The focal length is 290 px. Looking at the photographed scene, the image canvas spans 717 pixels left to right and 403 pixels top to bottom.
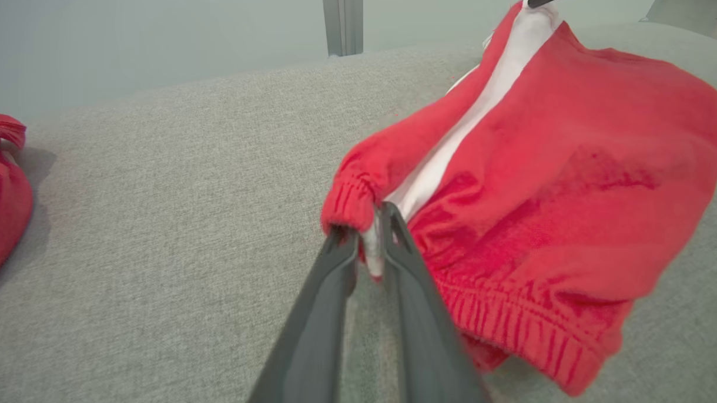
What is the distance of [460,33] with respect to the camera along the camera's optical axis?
66.0cm

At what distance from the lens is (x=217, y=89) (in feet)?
0.925

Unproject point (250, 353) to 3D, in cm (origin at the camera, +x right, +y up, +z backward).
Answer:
(-4.6, -6.5, -12.4)

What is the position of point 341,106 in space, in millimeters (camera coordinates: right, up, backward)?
(-14, 81, -240)

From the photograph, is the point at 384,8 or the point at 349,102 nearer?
the point at 349,102

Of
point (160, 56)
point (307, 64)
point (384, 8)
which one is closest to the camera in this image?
point (307, 64)

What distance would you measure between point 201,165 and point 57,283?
100 mm

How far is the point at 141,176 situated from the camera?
0.193m

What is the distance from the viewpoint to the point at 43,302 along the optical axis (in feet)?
0.452

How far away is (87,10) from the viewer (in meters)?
0.433

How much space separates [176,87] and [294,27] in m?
0.354

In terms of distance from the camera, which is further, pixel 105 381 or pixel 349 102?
pixel 349 102

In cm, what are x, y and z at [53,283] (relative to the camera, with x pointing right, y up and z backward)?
(-16.0, -4.3, -14.4)

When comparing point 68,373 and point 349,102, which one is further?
point 349,102

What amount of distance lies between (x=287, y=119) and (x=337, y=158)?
0.211 feet

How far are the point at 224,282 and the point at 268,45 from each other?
56.4cm

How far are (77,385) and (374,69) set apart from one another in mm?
312

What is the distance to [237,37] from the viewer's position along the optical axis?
1.766 ft

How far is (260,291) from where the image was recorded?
0.458 feet

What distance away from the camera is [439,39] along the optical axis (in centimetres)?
65.8

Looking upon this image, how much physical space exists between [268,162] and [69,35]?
21.59 inches

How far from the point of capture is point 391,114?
0.752 feet

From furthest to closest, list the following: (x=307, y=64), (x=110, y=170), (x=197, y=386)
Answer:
1. (x=307, y=64)
2. (x=110, y=170)
3. (x=197, y=386)
